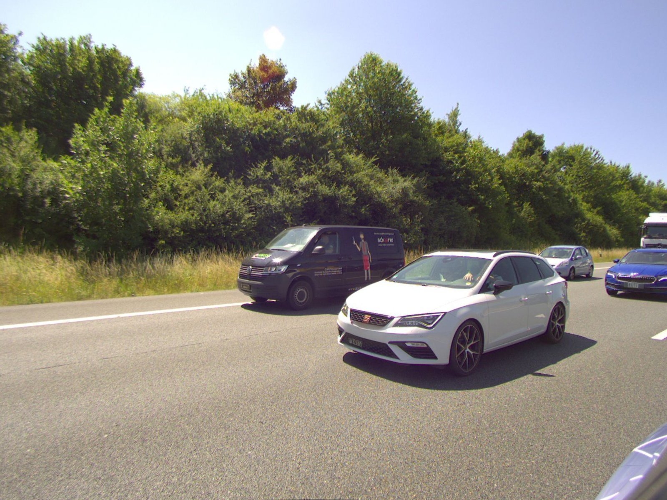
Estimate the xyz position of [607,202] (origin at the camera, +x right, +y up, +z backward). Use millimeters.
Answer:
(37889, 6316, -59026)

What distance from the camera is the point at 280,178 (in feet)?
67.9

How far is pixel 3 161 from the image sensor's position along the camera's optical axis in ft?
46.5

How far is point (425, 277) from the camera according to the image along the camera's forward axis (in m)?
6.91

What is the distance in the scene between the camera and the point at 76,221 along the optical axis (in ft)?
51.5

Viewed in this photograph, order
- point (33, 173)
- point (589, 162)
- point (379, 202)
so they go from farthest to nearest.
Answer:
1. point (589, 162)
2. point (379, 202)
3. point (33, 173)

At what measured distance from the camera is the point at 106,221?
46.0 feet

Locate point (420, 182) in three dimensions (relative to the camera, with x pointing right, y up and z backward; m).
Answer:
(5.46, 4.11, -26.37)

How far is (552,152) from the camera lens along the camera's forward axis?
6233cm

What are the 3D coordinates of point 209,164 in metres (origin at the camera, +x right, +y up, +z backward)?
(-6.44, 4.27, -21.18)

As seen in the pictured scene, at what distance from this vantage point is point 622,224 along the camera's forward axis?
185ft

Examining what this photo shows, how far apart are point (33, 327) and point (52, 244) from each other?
365 inches

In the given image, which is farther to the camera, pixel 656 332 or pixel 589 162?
pixel 589 162

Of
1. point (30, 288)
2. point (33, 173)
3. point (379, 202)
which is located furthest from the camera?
point (379, 202)

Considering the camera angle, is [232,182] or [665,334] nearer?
[665,334]

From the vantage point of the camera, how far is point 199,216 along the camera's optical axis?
17.3 m

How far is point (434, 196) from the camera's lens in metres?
31.0

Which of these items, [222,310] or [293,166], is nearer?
[222,310]

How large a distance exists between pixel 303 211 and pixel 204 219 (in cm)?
613

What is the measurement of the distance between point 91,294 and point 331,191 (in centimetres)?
1325

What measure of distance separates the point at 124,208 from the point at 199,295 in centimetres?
540

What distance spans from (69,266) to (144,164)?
23.1 ft

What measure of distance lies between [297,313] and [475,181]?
26.3m
